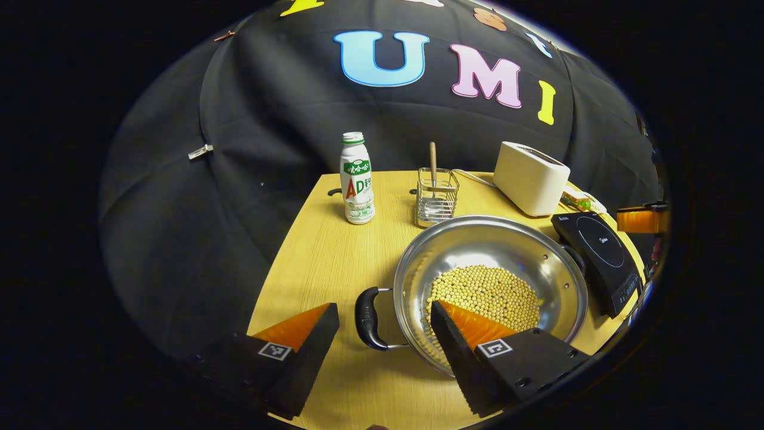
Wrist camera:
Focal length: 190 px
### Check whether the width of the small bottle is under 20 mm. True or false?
false

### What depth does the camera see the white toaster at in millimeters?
roughly 353 mm

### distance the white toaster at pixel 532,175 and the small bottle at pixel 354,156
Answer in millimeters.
roughly 424 mm

